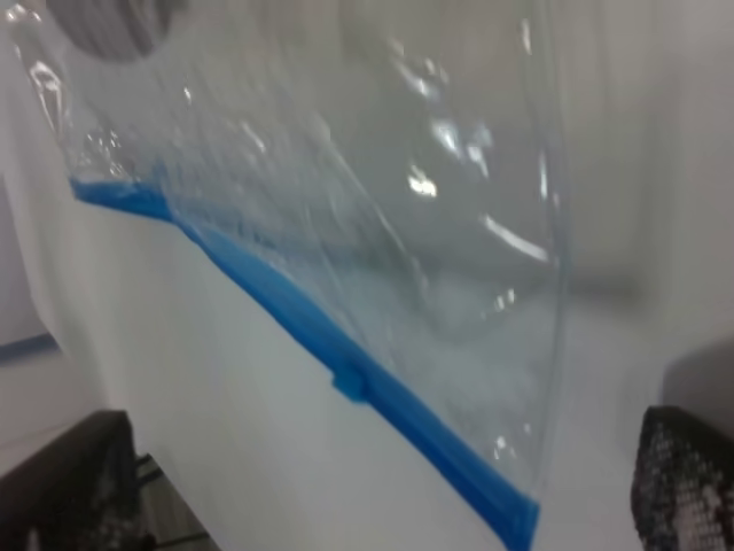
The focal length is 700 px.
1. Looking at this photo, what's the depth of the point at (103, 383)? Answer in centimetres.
~56.3 cm.
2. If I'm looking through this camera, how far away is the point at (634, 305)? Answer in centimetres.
~12.1 cm.
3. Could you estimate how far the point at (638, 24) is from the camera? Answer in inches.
~4.1 in.
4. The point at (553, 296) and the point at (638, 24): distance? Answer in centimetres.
~5.1 cm.
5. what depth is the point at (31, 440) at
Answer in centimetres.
~153.7 cm.
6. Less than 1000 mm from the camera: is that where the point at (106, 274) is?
Yep.
